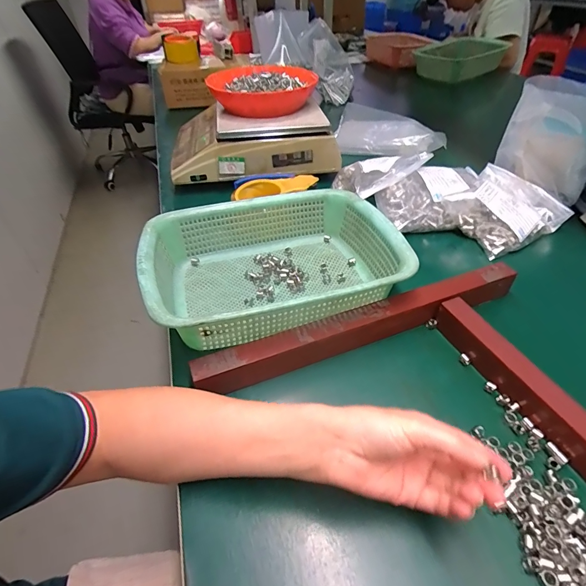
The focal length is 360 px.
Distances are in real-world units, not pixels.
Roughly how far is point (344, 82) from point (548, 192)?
73.0 centimetres

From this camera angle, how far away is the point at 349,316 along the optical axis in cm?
39.2

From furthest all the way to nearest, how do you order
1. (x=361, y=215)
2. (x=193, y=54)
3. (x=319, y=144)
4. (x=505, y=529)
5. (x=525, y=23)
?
(x=525, y=23)
(x=193, y=54)
(x=319, y=144)
(x=361, y=215)
(x=505, y=529)

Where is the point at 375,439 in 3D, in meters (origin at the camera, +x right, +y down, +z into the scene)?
(0.057, 0.101, 0.245)

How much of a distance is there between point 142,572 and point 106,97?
2.28 m

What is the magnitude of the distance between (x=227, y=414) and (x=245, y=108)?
575 mm

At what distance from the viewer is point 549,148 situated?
0.53 meters

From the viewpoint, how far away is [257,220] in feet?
1.68

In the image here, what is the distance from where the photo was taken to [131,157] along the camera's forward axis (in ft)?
8.11

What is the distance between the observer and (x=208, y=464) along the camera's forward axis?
0.27m

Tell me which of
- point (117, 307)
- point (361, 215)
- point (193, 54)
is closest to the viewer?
point (361, 215)

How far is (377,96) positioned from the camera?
155.9 cm

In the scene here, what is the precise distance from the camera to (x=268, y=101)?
2.103 feet

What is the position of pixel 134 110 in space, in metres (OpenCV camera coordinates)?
(-0.951, -1.094, 2.137)

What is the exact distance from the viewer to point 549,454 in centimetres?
30.6

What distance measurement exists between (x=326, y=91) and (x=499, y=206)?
798 mm

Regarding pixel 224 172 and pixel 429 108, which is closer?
pixel 224 172

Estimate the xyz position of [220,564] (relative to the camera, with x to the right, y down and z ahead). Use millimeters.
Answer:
(-53, 197, 259)

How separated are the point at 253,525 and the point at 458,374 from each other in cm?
25.2

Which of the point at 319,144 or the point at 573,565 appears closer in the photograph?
the point at 573,565

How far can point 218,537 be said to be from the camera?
0.884ft

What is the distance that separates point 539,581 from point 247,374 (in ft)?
0.88

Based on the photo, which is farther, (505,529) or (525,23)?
(525,23)
